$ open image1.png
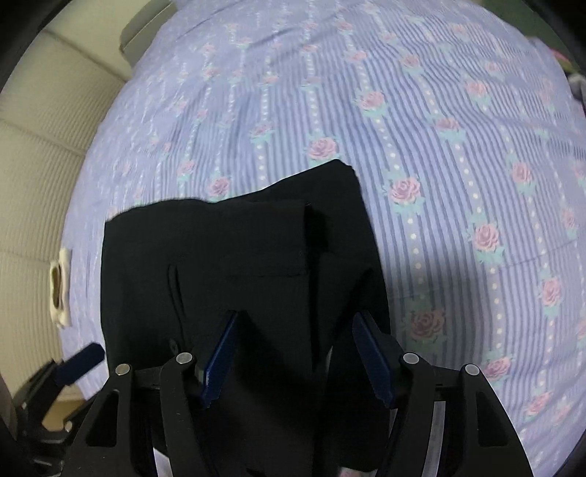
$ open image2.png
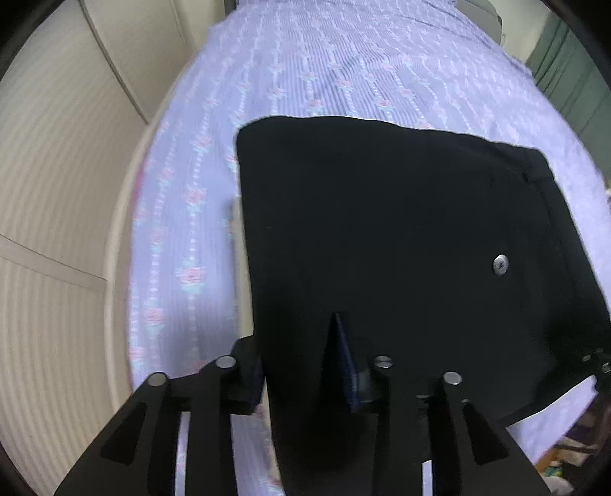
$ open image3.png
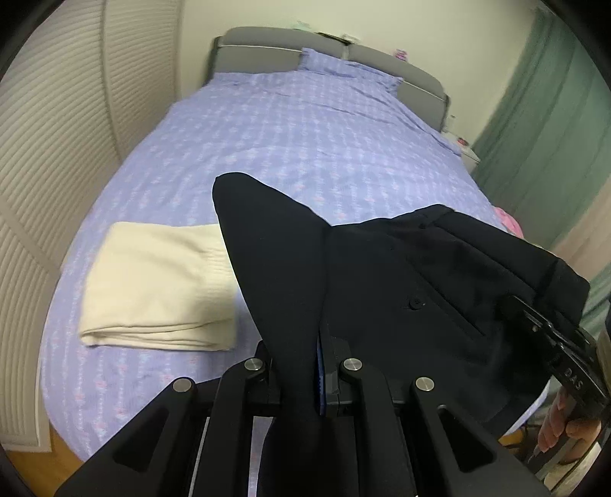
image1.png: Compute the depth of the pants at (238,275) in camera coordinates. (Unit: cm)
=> About 12.6 cm
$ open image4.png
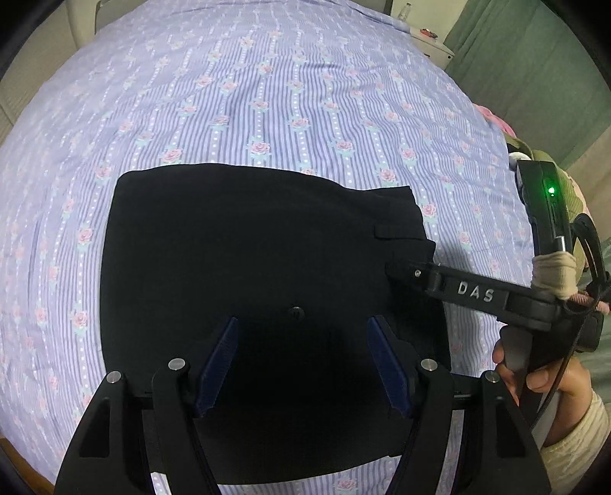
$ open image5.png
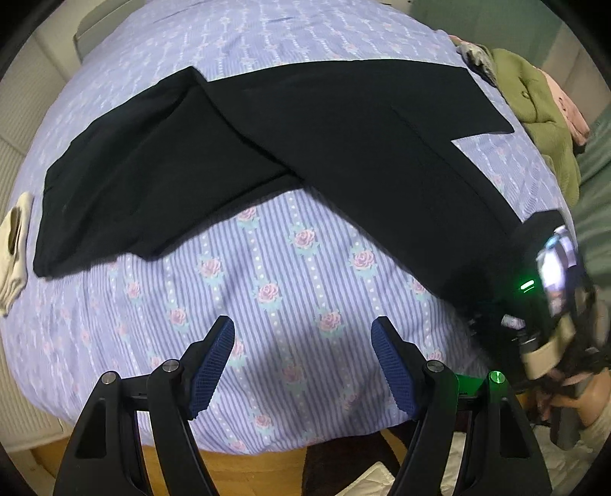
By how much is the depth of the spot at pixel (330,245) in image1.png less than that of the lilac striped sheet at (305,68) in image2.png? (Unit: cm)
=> 16.4 cm
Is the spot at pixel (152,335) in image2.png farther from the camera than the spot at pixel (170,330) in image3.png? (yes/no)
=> No
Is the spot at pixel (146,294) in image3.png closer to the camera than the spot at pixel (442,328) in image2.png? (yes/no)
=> No
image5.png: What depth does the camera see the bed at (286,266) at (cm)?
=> About 23.2 cm
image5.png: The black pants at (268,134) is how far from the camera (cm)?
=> About 23.3 cm
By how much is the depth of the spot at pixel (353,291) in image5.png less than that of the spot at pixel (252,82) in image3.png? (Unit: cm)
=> 81.4 cm
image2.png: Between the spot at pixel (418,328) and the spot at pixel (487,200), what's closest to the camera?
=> The spot at pixel (418,328)
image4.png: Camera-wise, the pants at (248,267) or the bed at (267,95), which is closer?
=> The pants
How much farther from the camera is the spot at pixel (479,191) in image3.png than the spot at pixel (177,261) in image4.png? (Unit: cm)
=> 85.3 cm
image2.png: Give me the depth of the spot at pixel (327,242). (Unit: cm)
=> About 15.2 cm
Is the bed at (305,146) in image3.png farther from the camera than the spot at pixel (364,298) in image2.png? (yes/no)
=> Yes
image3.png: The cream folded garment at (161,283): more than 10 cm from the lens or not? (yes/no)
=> Yes
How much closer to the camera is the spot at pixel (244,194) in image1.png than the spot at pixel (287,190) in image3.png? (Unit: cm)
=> 40.5 cm
